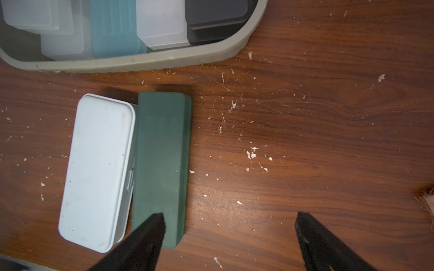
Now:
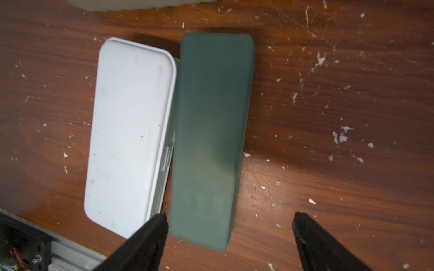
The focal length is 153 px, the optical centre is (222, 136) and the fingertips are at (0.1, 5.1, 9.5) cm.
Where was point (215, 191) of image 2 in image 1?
[166, 201]
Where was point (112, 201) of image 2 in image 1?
[84, 218]
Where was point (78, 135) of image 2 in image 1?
[56, 166]
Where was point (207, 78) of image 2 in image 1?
[157, 120]
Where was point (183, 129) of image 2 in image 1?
[142, 157]
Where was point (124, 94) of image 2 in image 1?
[96, 133]
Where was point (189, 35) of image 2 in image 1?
[144, 92]
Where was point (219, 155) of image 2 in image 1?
[169, 173]
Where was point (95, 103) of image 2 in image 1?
[73, 140]
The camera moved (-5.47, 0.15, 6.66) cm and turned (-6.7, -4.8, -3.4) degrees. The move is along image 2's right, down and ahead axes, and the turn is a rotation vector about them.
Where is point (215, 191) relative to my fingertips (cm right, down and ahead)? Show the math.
Match in image 1: (166, 201)
Lens distortion: small
Without the rotation = (166, 201) rotated by (6.7, 4.8, 3.4) degrees = (179, 177)
Parallax in x = 179 - 215 = -36 px
Pixels from centre = 179 - 222 = -43 px
Depth = (focal length × move right - pixels from centre × move ahead) / parallax = (153 × (-5.47) - (-43) × 6.66) / (-36) = (-836.91 - (-286.38)) / (-36) = -550.53 / (-36) = 15.3 cm
Right of the camera ≈ -0.6 cm
Down from the camera ≈ 5.2 cm
From the fingertips = (right, down, depth) - fingertips = (-0.6, 5.2, 15.3) - (0.1, 5.1, 9.5) = (-0.7, 0.1, 5.8) cm
Between the fingers? no
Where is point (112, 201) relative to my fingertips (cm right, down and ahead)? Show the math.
Match in image 1: (84, 218)
Lens distortion: small, but non-square pixels can throw off triangulation
Depth by eye ≈ 17.4 cm
Right of the camera ≈ -12.6 cm
Down from the camera ≈ 7.0 cm
From the fingertips = (right, down, depth) - fingertips = (-12.6, 7.0, 17.4) - (0.1, 5.1, 9.5) = (-12.7, 1.9, 7.9) cm
Between the fingers? no
